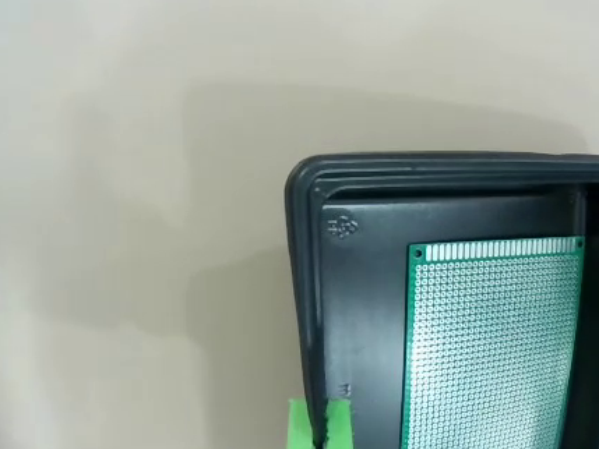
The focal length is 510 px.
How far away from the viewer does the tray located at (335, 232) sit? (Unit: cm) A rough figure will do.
~15 centimetres

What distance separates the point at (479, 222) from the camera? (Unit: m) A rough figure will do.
~0.15 metres

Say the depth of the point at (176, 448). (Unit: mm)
~200 millimetres

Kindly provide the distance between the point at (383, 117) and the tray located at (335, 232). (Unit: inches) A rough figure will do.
~2 inches

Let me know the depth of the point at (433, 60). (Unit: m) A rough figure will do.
~0.18 metres

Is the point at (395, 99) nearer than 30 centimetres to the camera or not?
yes

